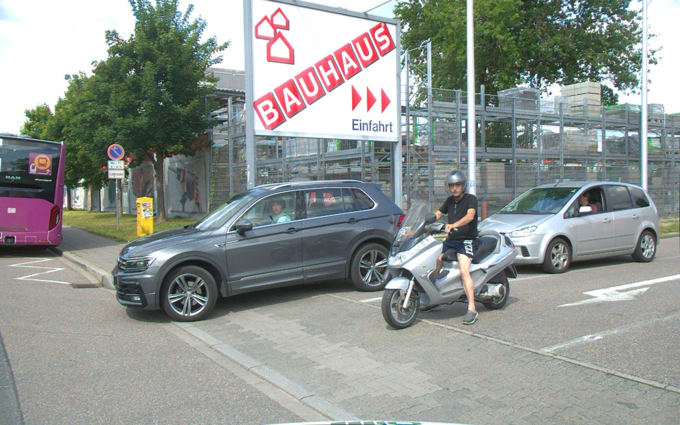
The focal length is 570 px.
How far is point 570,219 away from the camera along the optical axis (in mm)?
10293

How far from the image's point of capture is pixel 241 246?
7.68 meters

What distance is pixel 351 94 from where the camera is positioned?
13728mm

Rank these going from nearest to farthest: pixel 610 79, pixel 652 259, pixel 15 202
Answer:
pixel 652 259 < pixel 15 202 < pixel 610 79

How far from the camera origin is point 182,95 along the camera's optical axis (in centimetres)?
2488

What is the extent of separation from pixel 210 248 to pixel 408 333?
2.87m

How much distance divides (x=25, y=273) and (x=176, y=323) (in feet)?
21.0

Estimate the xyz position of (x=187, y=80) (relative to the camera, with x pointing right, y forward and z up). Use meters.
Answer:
(-6.84, 24.81, 5.32)

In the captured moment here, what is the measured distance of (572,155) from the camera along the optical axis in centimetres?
2000

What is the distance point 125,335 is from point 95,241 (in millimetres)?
14307

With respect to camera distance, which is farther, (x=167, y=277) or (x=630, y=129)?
(x=630, y=129)

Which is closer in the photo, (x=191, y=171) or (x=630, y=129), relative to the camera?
(x=630, y=129)

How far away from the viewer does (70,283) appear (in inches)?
436

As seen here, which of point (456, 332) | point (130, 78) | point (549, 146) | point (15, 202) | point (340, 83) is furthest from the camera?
point (130, 78)

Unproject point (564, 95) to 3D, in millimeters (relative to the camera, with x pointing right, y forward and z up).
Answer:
(7878, 20638, 3911)

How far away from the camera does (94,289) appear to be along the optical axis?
10035 mm

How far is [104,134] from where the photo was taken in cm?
2427

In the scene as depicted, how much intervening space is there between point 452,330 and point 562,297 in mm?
2243

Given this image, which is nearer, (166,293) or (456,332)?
(456,332)

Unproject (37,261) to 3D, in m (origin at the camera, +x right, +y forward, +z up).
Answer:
(-7.81, 14.47, -1.27)

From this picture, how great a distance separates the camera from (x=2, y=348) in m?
5.91

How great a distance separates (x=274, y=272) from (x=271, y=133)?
531 centimetres

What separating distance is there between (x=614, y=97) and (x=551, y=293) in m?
24.1
